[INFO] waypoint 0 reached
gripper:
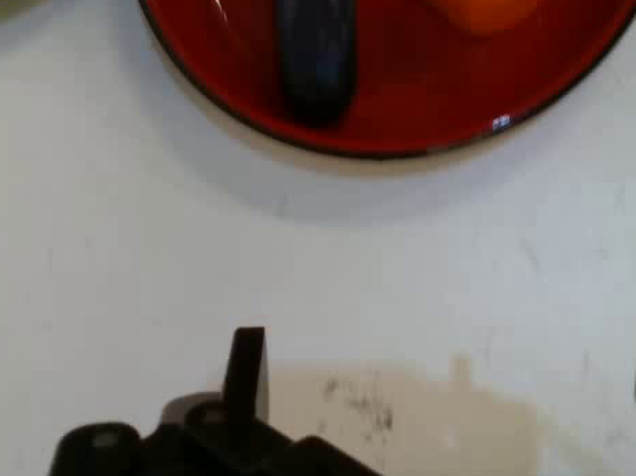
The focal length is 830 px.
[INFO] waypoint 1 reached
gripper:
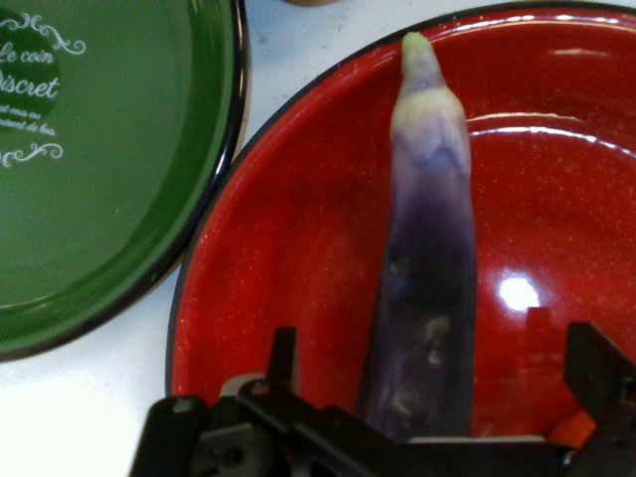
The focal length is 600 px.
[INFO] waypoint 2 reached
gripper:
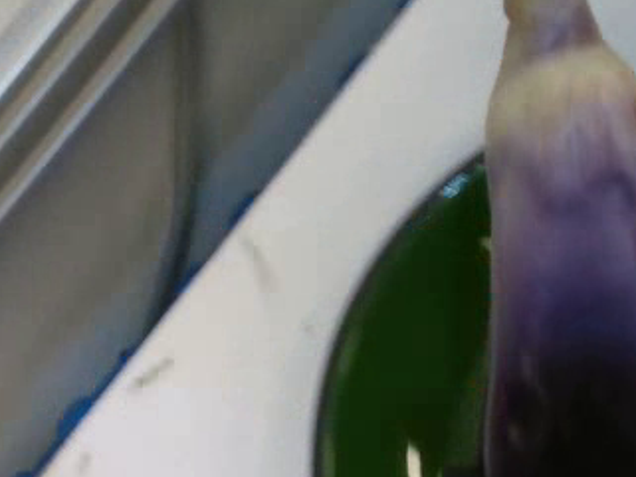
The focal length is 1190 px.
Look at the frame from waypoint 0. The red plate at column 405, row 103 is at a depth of 392 mm.
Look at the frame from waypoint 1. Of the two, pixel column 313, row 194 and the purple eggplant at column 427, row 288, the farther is pixel column 313, row 194.
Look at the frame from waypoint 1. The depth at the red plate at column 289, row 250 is 229 mm.
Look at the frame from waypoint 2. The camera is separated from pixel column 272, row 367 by 413 mm.
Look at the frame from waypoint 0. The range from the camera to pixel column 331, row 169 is 399 mm.
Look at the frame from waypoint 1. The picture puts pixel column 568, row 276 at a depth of 221 mm.
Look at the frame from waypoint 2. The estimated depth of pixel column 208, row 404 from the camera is 416 mm.
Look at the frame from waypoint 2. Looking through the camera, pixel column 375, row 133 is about 429 mm away.
